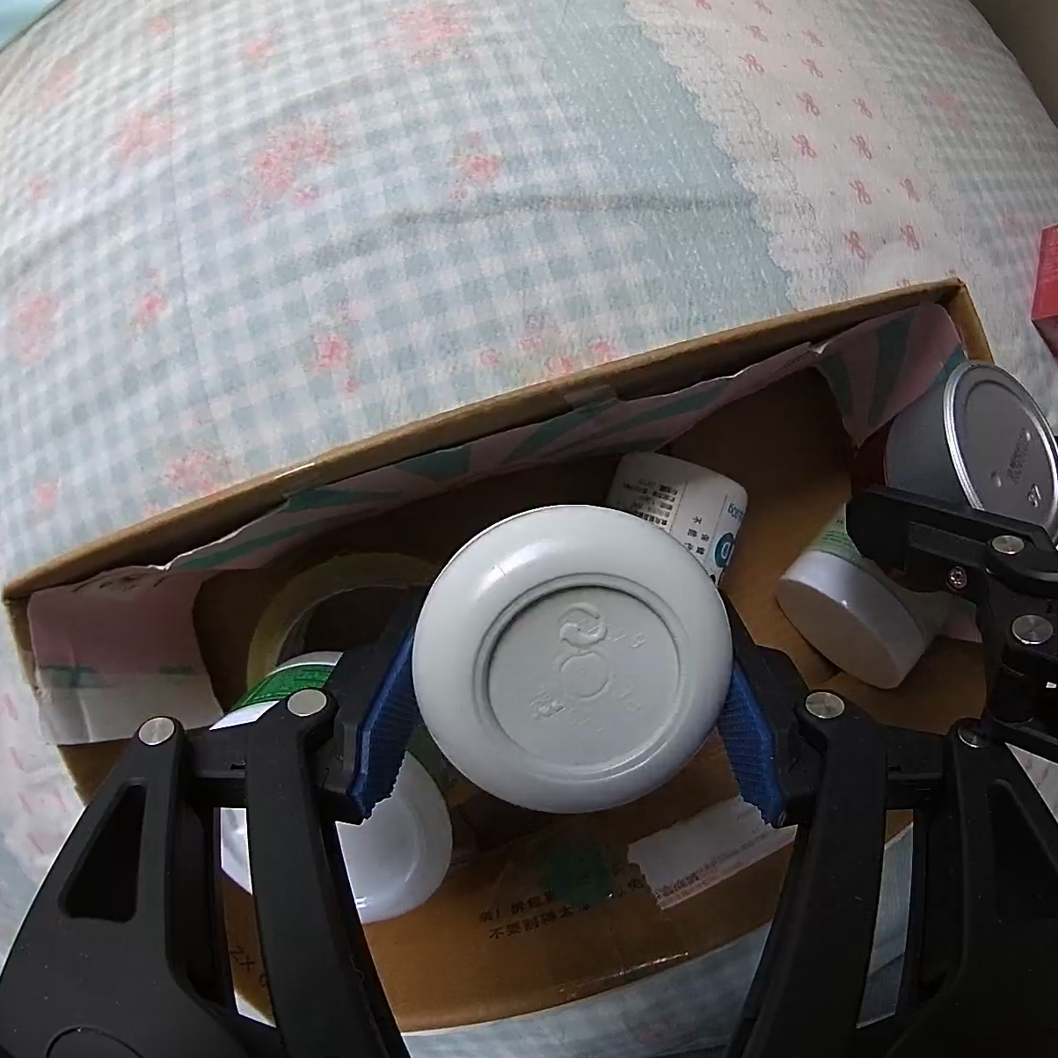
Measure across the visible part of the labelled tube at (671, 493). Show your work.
Actual span ~ 4.7 cm
Endpoints: (623, 457), (735, 540)
Apparent span = sqrt((735 - 623)**2 + (540 - 457)**2) = 139 px
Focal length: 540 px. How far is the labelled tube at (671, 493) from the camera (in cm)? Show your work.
Distance from the camera = focal length * actual span / apparent span = 540 * 4.7 / 139 = 18.3 cm
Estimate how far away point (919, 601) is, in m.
0.159
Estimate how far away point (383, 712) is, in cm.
7.6
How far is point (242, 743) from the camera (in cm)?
6.6
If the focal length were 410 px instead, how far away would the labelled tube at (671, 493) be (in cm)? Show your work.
Distance from the camera = focal length * actual span / apparent span = 410 * 4.7 / 139 = 13.9 cm
